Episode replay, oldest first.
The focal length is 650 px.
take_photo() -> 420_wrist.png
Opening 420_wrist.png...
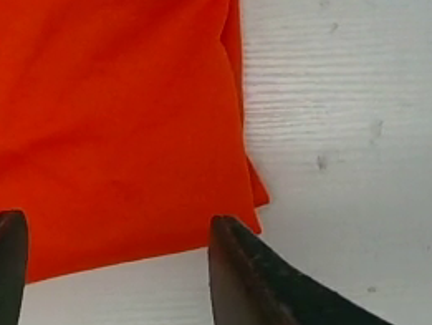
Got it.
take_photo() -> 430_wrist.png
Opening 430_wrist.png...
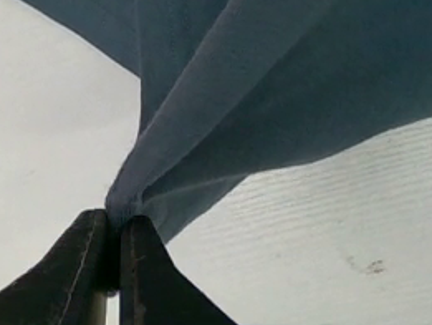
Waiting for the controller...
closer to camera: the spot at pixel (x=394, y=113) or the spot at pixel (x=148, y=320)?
The spot at pixel (x=148, y=320).
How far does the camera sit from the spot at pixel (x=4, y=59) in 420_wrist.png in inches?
Approximately 11.4 inches.
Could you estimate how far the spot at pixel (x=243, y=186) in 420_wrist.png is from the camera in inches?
Approximately 11.1 inches.
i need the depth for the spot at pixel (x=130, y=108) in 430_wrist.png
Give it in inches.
Approximately 12.3 inches.
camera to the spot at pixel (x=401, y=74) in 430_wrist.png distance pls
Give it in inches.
Approximately 10.1 inches.
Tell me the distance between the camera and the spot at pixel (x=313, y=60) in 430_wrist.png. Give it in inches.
Approximately 9.9 inches.
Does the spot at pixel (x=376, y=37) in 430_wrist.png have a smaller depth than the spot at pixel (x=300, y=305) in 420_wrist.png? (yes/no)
No.
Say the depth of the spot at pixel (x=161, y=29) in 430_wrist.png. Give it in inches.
Approximately 10.4 inches.
